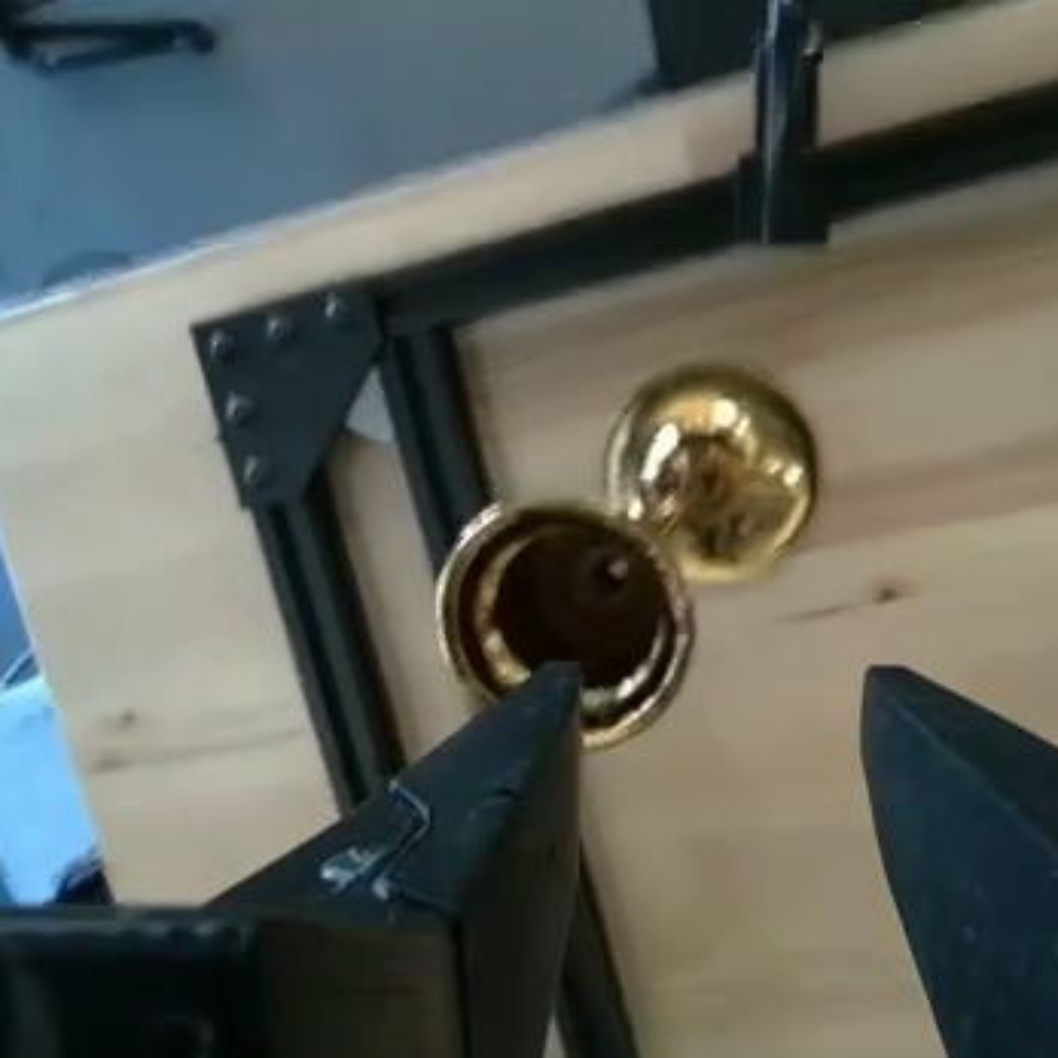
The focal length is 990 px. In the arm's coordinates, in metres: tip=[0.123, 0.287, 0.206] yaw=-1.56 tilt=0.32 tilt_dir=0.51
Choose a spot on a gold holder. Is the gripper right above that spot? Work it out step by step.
Gold holder: at (711, 529)
Going straight down, the gripper lands at: (774, 573)
Offset right in the image ≈ -0.020 m
Offset up in the image ≈ 0.015 m
Image right, in the arm's axes = (cos(yaw), sin(yaw)) = (cos(-1.56), sin(-1.56)) = (0.011, -1.000)
Image up, in the arm's axes = (-sin(yaw), cos(yaw)) = (1.000, 0.011)
Move = offset right × image right + offset up × image up = -0.020 × (0.011, -1.000) + 0.015 × (1.000, 0.011) = (0.015, 0.020) m
Goal = tip + move = (0.123, 0.287) + (0.015, 0.020) = (0.138, 0.307) m
Distance to move = √(0.015² + 0.020²) = 0.025 m
Lined up (within 0.02 m)? 0.025 ≥ 0.02, so no
